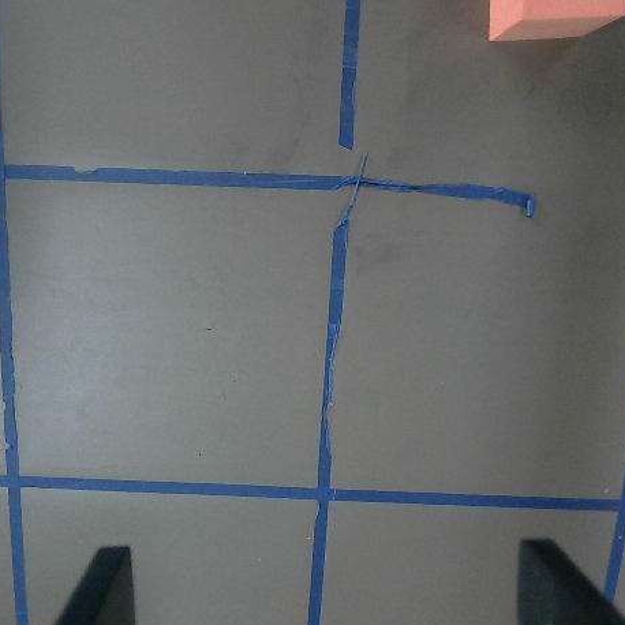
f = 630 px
(1) For the orange cube, what's the left/right correction for the gripper?
Solution: right 13.3 cm
(2) Going by the picture from the wrist, should the gripper shift up or shift down to point at the orange cube?
Solution: up
